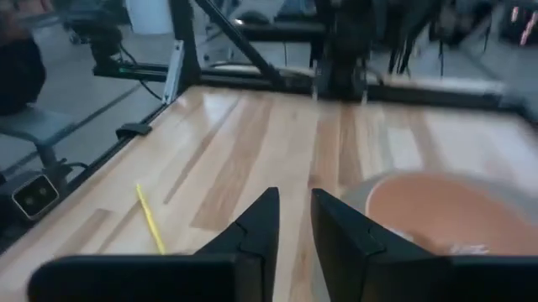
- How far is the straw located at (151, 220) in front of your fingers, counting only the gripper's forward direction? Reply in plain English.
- Only counting the approach direction, the straw located at (151, 220) is forward of the fingertip plane by 0.190 m.
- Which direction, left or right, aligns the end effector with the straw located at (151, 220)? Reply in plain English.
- Relative to my fingers, the straw located at (151, 220) is on my left.
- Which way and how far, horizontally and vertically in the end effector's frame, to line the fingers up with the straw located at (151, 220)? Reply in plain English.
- To line the gripper up with the straw located at (151, 220) in its own frame, it should move 0.156 m to the left and 0.140 m down.
